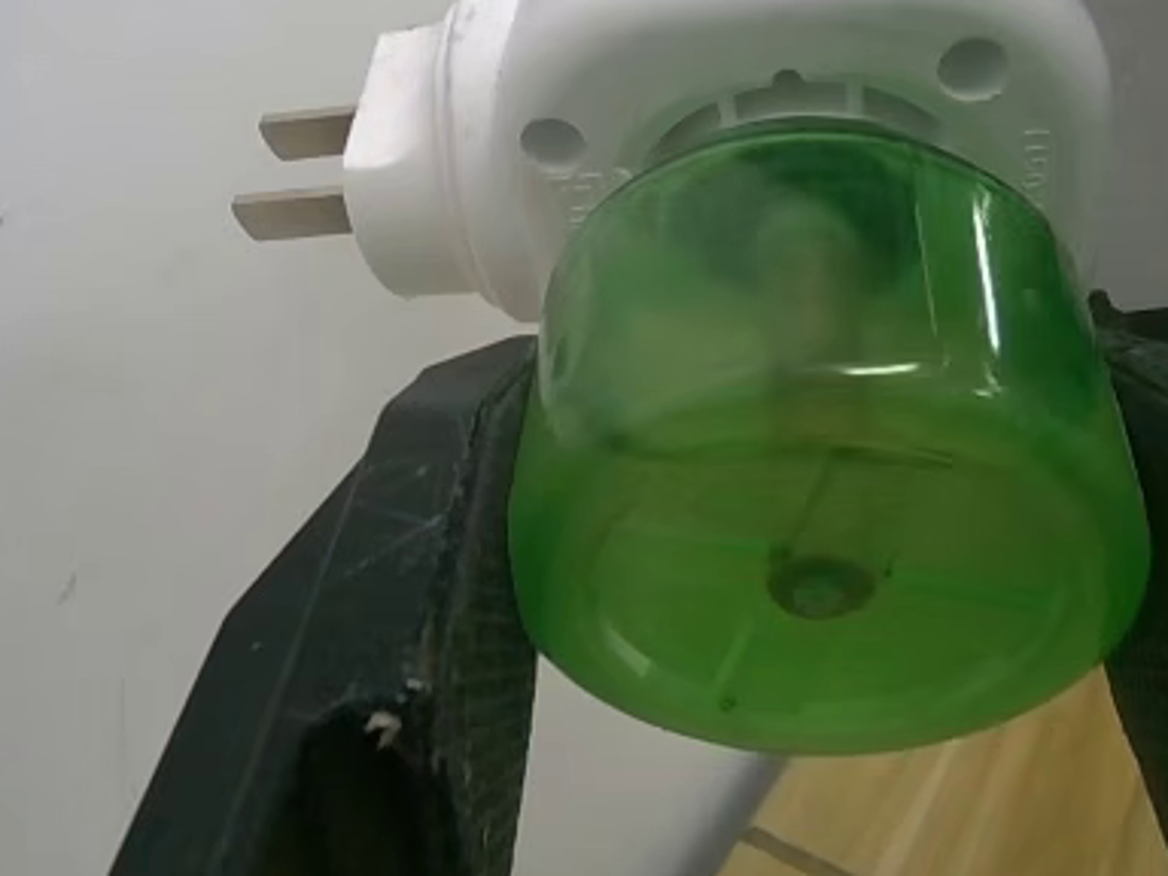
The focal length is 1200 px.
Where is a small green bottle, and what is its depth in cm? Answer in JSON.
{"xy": [825, 500], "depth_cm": 7.0}
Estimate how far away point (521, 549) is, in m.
0.074
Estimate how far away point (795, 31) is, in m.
0.085
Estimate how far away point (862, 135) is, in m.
0.084
